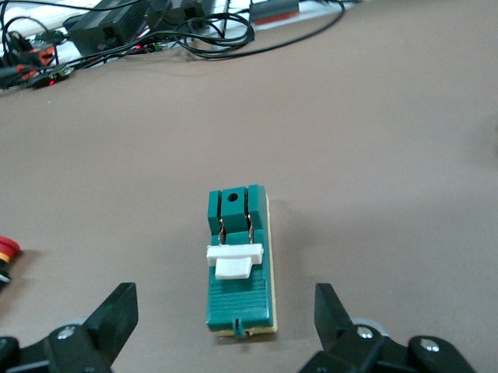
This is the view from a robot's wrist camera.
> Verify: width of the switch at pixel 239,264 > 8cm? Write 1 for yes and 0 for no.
0
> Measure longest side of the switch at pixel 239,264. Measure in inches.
4.3in
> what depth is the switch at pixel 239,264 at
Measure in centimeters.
20.4cm
